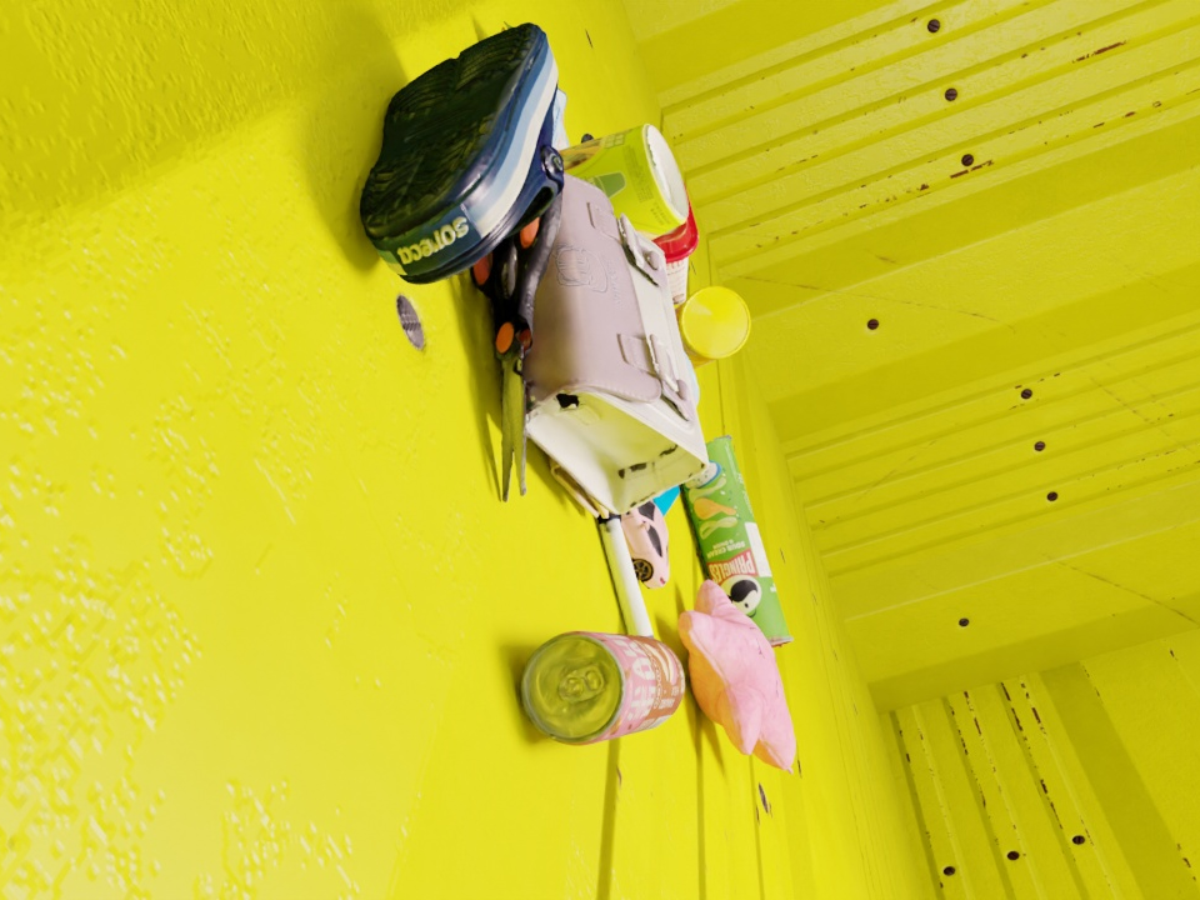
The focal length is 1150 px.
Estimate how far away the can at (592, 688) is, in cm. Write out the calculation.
Opposite edges: (520, 687), (685, 687)
True size across the view ≈ 9.2 cm
Apparent size = 685 - 520 = 165 px
Distance from the camera = focal length · true size / apparent size = 1150 · 9.2 / 165 = 64.1 cm
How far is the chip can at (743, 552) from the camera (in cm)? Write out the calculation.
Opposite edges: (709, 441), (772, 645)
True size across the view ≈ 23.4 cm
Apparent size = √((772 - 709)² + (645 - 441)²) = 214 px
Distance from the camera = focal length · true size / apparent size = 1150 · 23.4 / 214 = 125.7 cm
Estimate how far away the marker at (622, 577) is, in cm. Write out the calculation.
Opposite edges: (607, 518), (641, 636)
True size across the view ≈ 9.0 cm
Apparent size = √((641 - 607)² + (636 - 518)²) = 123 px
Distance from the camera = focal length · true size / apparent size = 1150 · 9.0 / 123 = 84.1 cm
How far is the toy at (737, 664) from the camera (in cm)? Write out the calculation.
Opposite edges: (709, 580), (762, 761)
True size across the view ≈ 16.6 cm
Apparent size = √((762 - 709)² + (761 - 580)²) = 189 px
Distance from the camera = focal length · true size / apparent size = 1150 · 16.6 / 189 = 101.0 cm
